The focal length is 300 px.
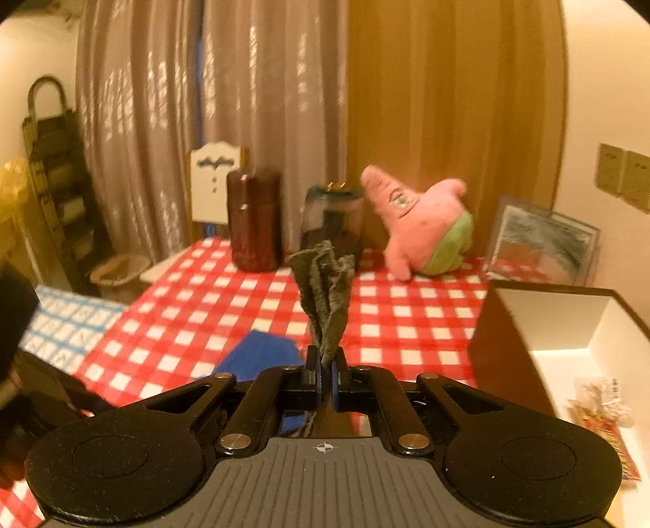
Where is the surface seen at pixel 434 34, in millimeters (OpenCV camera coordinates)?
(219, -490, 421)

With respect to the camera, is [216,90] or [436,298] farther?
[216,90]

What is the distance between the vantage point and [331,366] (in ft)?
0.348

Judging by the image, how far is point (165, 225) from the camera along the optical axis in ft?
5.442

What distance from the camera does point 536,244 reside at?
462 millimetres

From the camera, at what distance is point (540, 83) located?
42.3 cm

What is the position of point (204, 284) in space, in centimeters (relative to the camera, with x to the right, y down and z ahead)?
(-22.5, 0.6, 54.2)

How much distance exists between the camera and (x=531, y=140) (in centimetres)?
49.5

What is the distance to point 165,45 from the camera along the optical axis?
1085mm

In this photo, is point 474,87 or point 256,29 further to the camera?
point 256,29

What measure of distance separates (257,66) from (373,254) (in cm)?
116.2

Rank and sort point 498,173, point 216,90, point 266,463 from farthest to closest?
point 216,90 > point 498,173 > point 266,463

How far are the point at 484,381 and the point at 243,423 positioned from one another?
33.2 cm

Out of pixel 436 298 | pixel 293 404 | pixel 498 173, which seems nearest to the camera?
pixel 293 404

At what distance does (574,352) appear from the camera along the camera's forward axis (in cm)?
35.2

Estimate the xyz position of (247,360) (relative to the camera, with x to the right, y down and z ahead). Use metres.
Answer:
(-0.093, 0.096, 0.349)

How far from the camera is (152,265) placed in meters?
1.748

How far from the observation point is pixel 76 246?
154.6 centimetres

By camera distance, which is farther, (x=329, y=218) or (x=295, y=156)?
(x=295, y=156)

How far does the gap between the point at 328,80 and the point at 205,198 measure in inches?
32.81

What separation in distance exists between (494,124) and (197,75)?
1.441m

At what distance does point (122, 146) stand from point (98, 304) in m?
1.111

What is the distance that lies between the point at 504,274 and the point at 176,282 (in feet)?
2.087
